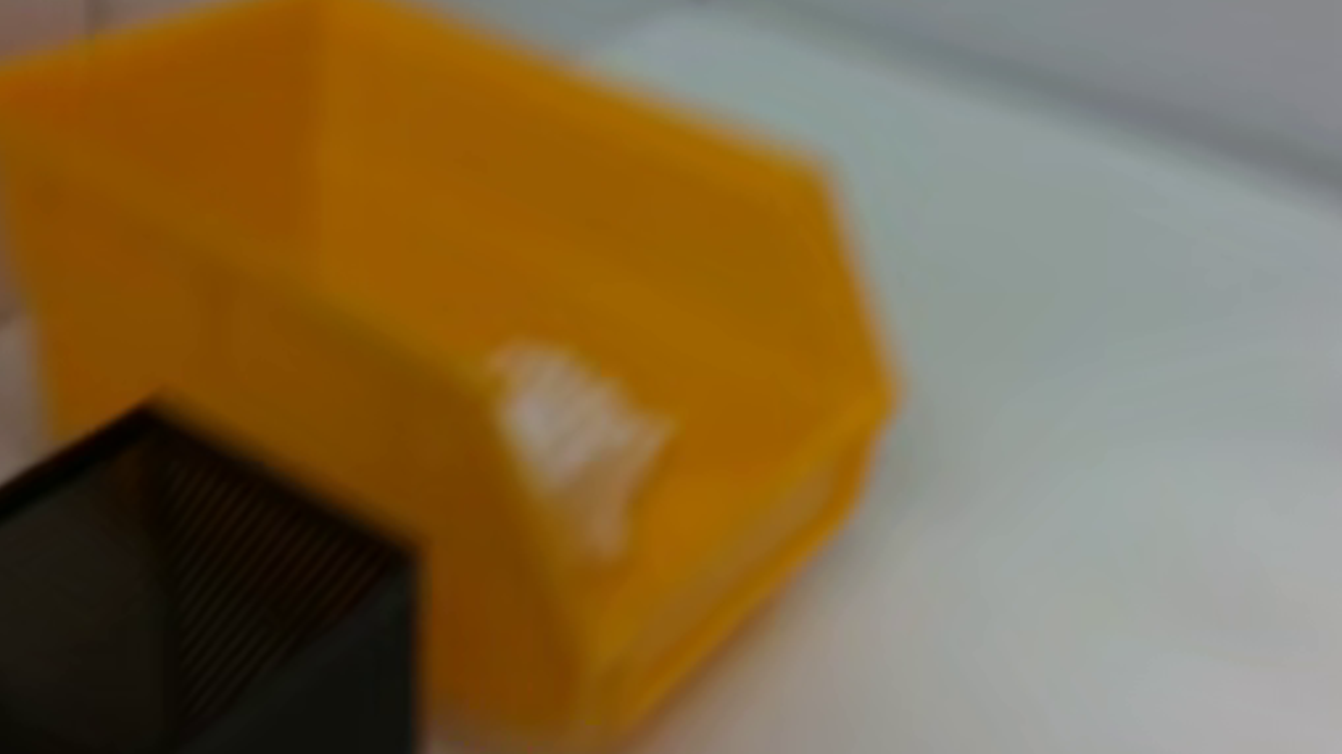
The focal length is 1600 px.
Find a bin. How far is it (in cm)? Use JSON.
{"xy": [293, 204], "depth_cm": 52.9}
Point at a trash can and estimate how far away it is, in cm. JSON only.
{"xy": [146, 554], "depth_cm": 32.8}
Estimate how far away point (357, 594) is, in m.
0.304
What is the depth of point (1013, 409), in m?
0.562
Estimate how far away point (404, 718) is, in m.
0.314
